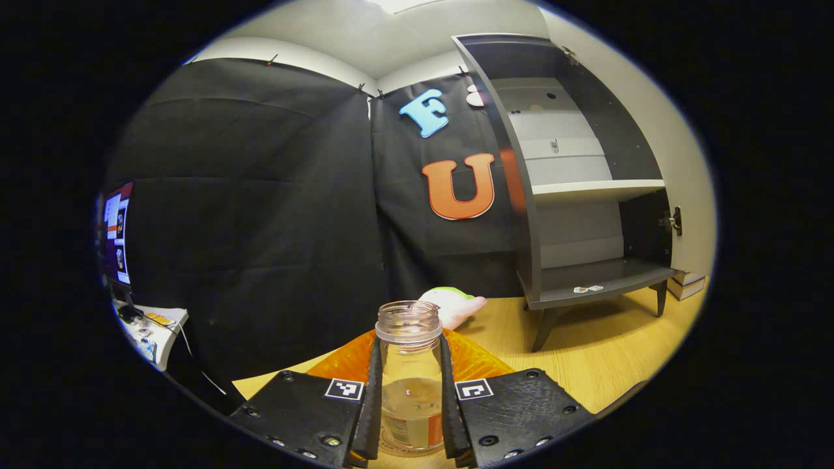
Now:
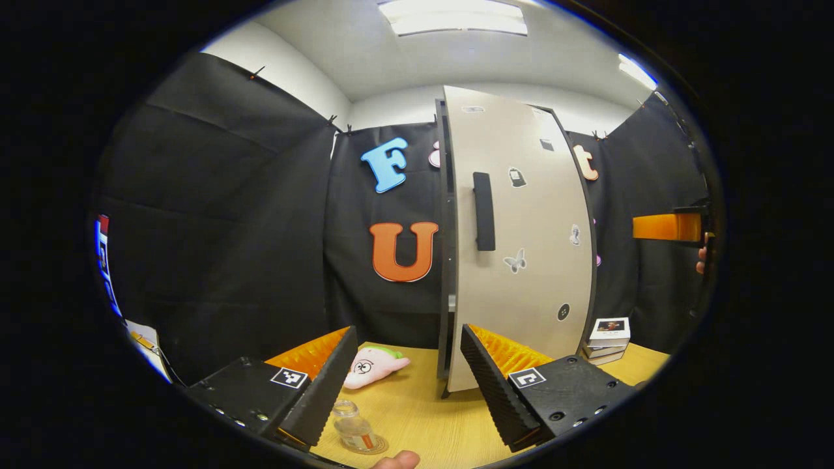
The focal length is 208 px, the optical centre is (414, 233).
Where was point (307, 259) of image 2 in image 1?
[359, 211]
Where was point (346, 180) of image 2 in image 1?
[389, 133]
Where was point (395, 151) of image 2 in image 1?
[431, 100]
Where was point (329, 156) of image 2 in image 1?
[367, 117]
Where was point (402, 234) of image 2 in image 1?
[457, 170]
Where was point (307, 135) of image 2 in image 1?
[341, 101]
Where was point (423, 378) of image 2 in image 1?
[503, 327]
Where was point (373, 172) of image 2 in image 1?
[414, 121]
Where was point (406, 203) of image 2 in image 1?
[455, 141]
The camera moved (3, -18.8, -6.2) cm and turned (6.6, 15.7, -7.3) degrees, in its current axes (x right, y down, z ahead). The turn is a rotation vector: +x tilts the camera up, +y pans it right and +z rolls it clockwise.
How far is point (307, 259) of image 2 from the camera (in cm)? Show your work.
In image 1: (359, 211)
Lens distortion: too large to triangulate
Depth ≈ 84.0 cm
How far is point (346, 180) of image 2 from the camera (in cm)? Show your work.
In image 1: (389, 133)
Lens distortion: too large to triangulate
Depth ≈ 104.0 cm
